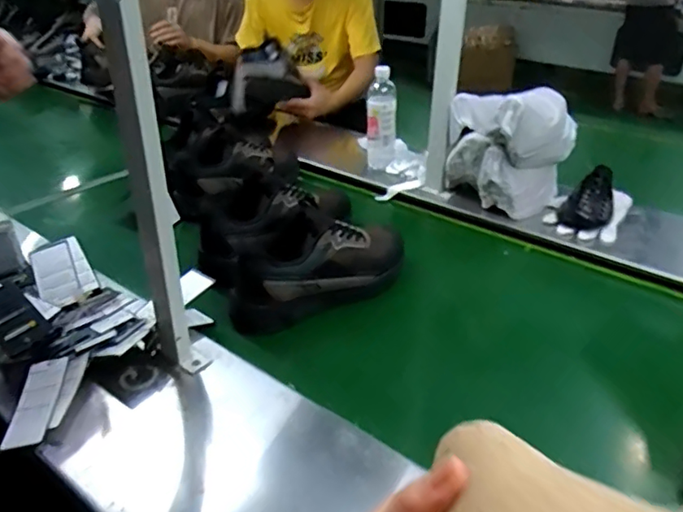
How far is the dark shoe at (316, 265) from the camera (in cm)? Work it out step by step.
Edge pixels: (229, 304), (402, 239)
Actual size parallel to the image plane ~ 29.3 cm
Size in the image = sqrt((402 - 229)**2 + (304 - 239)**2) = 185 px
Focal length ~ 560 px
Depth = focal length * actual size / size in the image = 560 * 29.3 / 185 = 88.7 cm
